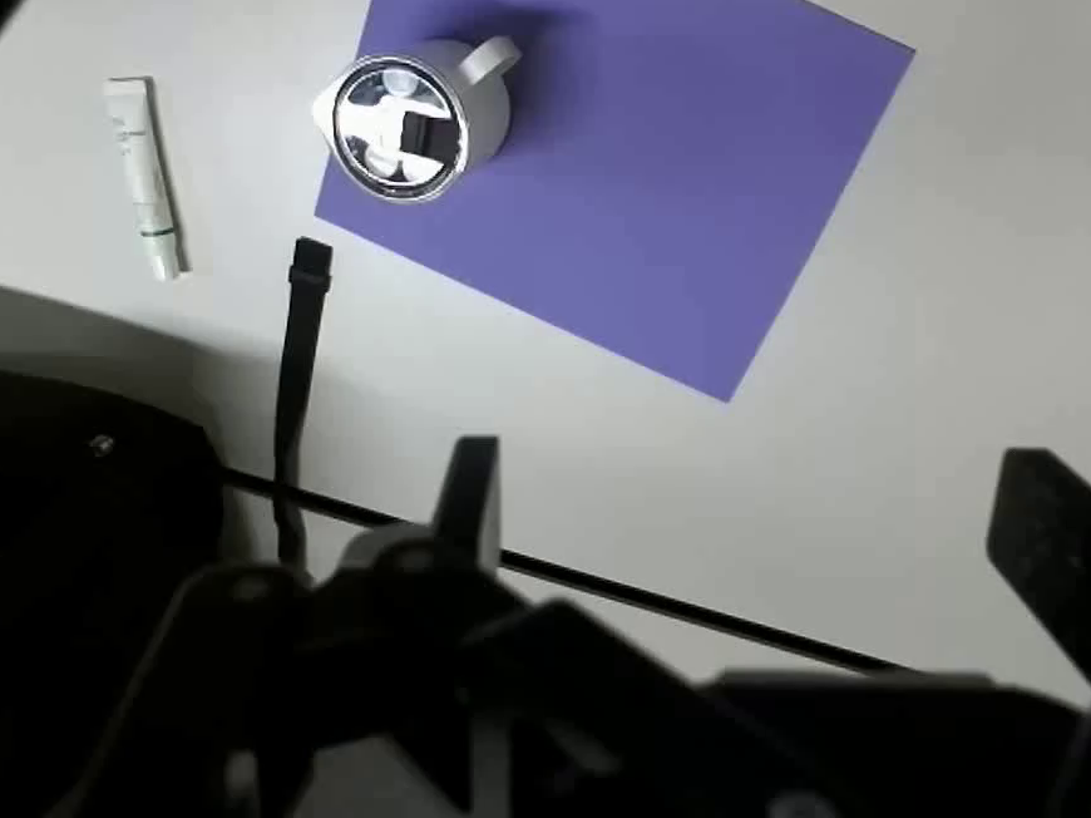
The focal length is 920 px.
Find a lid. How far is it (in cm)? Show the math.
Location: (399, 126)
Edge pixels: (399, 58), (399, 200)
Size in pixels = 200 - 58 = 142 px
Real size ≈ 8.0 cm
Distance from the camera = focal length * real size / size in pixels = 920 * 8.0 / 142 = 51.8 cm
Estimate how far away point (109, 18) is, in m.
0.634
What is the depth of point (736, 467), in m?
0.688
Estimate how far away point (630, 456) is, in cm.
70.1
